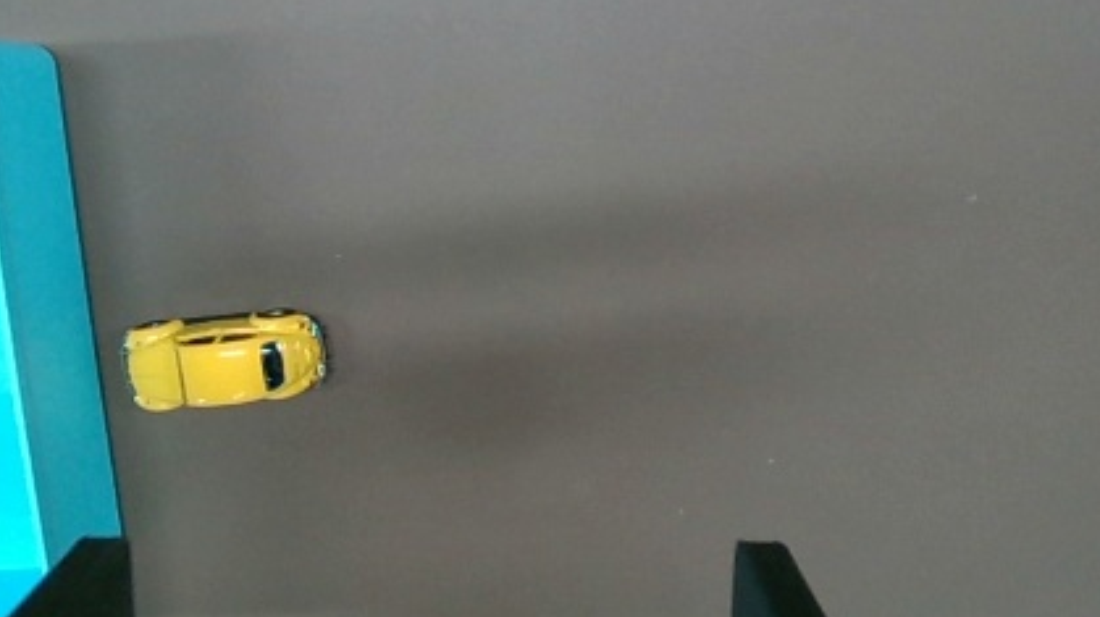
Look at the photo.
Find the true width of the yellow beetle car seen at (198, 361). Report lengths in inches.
2.0 inches

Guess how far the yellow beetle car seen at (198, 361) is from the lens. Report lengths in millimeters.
537 millimeters

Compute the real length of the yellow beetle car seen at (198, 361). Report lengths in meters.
0.108 meters

